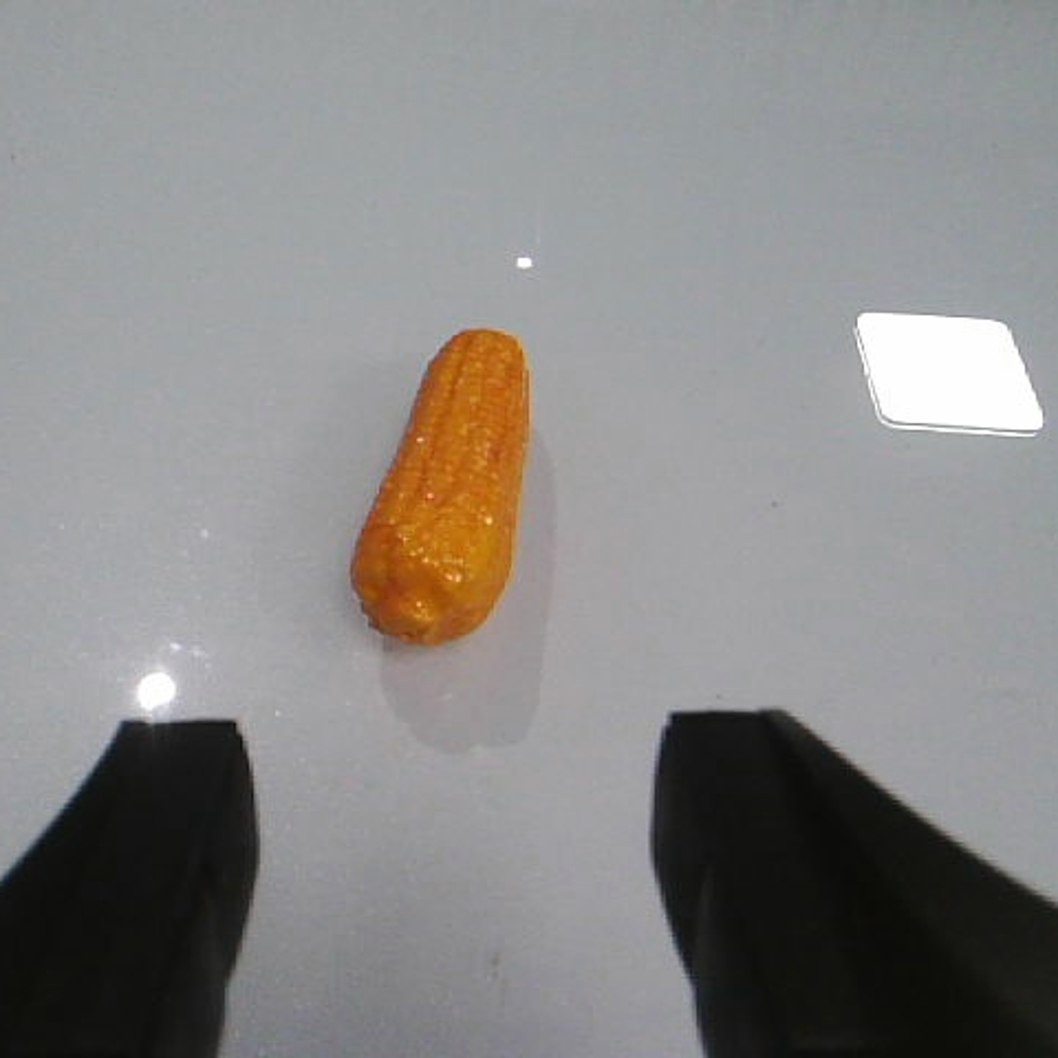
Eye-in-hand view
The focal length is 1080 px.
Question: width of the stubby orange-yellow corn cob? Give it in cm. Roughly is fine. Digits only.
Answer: 4

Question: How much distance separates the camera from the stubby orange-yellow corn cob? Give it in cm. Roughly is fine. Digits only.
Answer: 31

